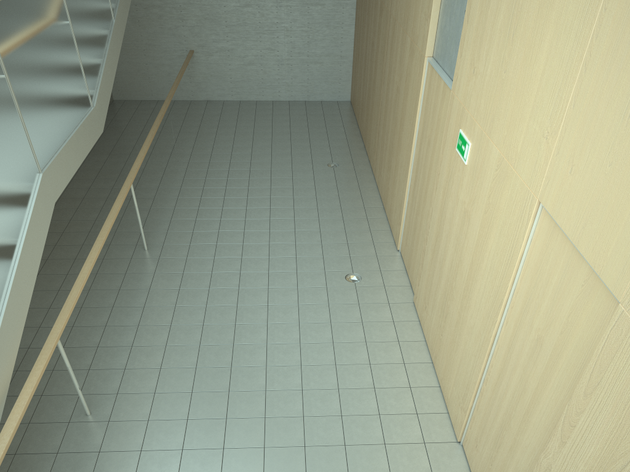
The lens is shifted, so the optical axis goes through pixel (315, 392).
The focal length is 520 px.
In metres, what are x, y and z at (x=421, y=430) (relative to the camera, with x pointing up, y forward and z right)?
(-0.32, 4.33, 0.88)

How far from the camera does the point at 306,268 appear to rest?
606cm

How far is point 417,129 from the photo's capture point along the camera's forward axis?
5368 millimetres

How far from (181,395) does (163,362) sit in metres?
0.49

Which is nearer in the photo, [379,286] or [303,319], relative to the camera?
[303,319]

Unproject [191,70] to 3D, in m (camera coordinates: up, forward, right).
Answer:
(6.18, 10.02, -2.37)

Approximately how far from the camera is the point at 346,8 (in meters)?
9.45

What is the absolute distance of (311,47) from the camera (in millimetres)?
9858

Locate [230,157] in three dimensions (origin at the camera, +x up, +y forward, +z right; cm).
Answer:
(375, 835, -135)

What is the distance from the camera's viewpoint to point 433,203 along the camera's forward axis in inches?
188

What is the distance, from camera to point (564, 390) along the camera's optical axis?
2.62m

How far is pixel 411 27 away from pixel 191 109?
5.93m

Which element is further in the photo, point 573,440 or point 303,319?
point 303,319

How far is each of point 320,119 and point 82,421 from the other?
7.84m

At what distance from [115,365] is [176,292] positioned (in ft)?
4.07

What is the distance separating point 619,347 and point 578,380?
0.39 m

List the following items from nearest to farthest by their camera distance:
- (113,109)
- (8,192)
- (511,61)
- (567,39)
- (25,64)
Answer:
(567,39)
(511,61)
(8,192)
(25,64)
(113,109)

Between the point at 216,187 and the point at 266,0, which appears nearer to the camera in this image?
the point at 216,187

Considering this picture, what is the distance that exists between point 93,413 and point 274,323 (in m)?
1.93

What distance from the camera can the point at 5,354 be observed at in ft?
10.8

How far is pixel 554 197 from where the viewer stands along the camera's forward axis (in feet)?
8.60

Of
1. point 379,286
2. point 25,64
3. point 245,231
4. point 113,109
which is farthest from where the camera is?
point 113,109

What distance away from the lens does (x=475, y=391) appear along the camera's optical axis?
12.5ft
